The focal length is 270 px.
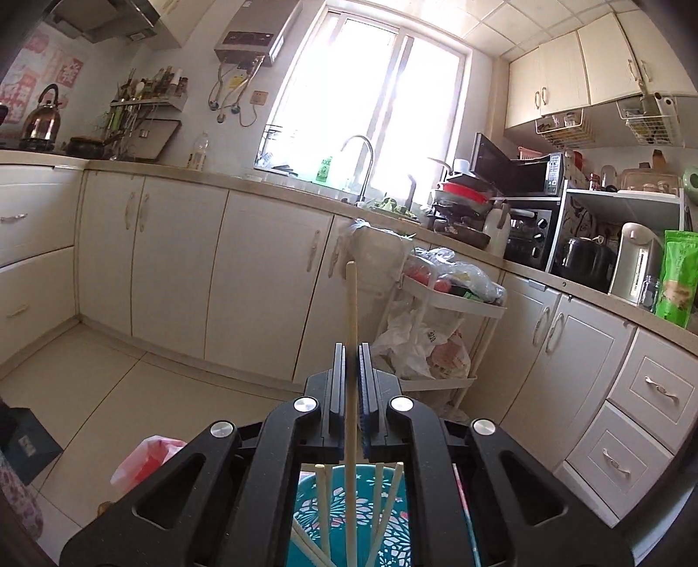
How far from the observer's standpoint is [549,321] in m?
0.724

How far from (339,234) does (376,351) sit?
403mm

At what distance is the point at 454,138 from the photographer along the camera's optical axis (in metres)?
1.431

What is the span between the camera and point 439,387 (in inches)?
32.15

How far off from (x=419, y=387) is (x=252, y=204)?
80.6cm

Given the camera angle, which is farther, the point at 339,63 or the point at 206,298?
the point at 339,63

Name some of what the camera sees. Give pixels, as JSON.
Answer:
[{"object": "chopstick", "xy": [351, 332]}]

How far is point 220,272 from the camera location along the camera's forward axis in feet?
2.869

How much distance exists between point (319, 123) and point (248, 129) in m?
0.403

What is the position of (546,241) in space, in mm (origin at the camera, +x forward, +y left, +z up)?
(942, -886, 185)

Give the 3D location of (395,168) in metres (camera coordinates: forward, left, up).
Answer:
(1.477, -0.287, 0.686)

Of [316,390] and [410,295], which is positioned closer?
[316,390]

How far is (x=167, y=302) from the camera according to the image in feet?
2.845

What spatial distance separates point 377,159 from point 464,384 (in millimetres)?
1267

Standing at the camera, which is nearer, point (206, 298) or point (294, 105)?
point (206, 298)

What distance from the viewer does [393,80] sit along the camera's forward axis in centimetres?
133.2

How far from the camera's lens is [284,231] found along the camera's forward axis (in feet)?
2.862

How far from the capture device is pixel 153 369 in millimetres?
851
